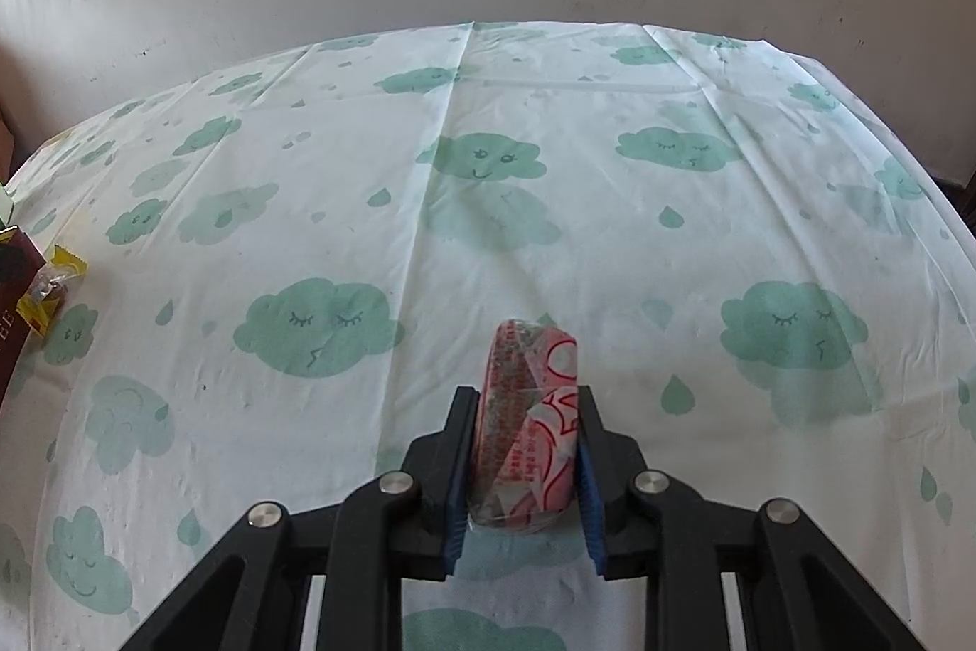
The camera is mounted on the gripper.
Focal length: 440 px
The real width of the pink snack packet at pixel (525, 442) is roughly 2.3 centimeters.
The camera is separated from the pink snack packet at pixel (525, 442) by 9.1 centimeters.
